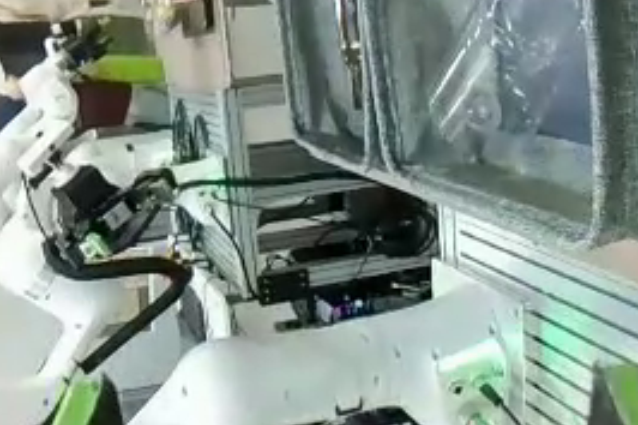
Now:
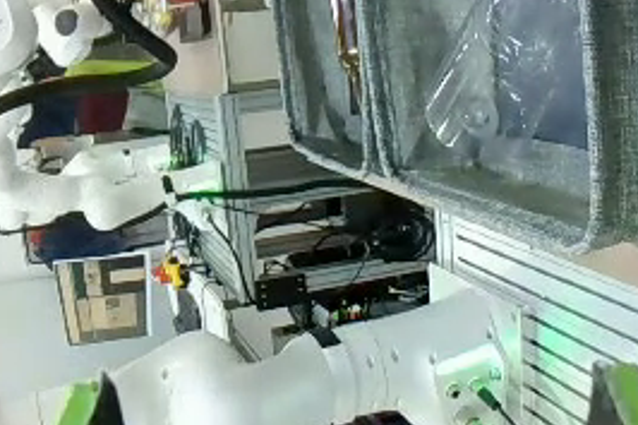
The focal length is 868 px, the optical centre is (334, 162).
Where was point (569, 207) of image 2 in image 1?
[573, 203]
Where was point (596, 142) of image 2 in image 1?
[600, 138]
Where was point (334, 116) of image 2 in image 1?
[337, 110]
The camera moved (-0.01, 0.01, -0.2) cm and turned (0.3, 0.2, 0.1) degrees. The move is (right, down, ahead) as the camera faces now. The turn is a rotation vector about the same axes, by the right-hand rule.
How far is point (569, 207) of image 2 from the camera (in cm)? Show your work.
In image 1: (573, 203)
Lens distortion: small
Without the rotation = (573, 203) rotated by (-0.3, -0.2, -0.1) degrees = (570, 207)
Shift in x = 570 - 569 = 1 px, too small to triangulate
Depth ~ 53.1 cm
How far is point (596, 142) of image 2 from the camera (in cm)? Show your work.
In image 1: (600, 138)
Lens distortion: too large to triangulate
Depth ~ 40.5 cm
